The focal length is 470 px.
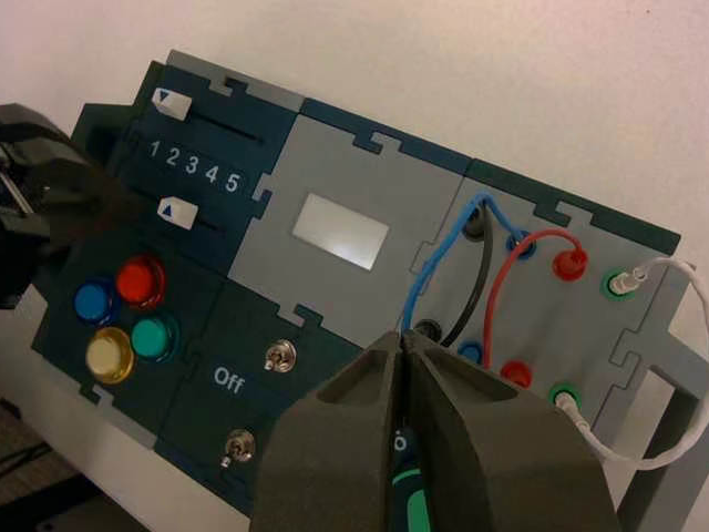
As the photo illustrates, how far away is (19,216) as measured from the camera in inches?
6.49

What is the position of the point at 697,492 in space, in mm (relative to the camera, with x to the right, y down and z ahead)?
(143, 95, 189)

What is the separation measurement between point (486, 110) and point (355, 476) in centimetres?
29.4

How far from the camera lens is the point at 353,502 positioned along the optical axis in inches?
2.73

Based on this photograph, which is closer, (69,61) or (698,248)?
(698,248)

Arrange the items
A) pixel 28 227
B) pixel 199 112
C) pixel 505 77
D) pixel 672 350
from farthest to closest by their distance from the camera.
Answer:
pixel 505 77
pixel 199 112
pixel 672 350
pixel 28 227

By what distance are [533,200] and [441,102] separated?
0.138 m

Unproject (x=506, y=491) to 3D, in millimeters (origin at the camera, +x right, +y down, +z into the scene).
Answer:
(23, 33, 68)

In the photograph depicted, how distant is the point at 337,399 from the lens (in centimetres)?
9.2

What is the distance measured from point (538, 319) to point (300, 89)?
0.817 ft

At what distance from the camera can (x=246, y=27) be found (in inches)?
14.84

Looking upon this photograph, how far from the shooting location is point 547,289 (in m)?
0.211

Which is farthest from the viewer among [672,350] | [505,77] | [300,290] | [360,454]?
[505,77]

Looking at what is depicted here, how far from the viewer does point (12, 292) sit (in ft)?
0.557

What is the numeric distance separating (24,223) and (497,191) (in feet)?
0.624

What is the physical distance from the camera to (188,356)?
0.871 ft

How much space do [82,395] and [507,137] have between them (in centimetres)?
31.2

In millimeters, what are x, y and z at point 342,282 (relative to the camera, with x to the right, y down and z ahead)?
(-6, 8, 242)

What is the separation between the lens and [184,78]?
28.2 cm

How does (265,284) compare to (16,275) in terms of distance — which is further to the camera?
(265,284)

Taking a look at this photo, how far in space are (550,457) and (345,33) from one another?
34.9 cm

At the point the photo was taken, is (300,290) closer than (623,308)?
No

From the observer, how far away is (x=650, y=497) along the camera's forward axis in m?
0.195
